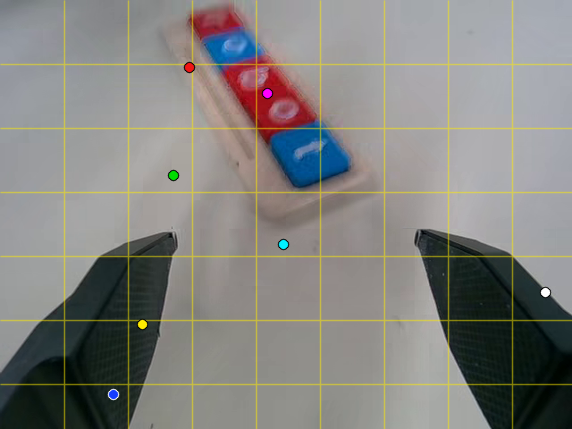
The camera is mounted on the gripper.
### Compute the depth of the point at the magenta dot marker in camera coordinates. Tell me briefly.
Depth: 193 mm.

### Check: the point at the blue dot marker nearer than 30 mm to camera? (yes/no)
no

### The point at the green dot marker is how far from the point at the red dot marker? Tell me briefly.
I'd say 80 mm.

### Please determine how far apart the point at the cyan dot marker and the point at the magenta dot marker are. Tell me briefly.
About 88 mm apart.

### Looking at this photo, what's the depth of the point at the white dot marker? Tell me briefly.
I'd estimate 66 mm.

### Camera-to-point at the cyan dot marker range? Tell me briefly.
Roughly 157 mm.

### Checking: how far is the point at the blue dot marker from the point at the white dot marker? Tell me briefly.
About 83 mm.

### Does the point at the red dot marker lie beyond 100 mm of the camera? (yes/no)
yes

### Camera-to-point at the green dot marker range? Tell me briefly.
It's roughly 172 mm from the lens.

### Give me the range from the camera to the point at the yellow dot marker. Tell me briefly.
About 78 mm.

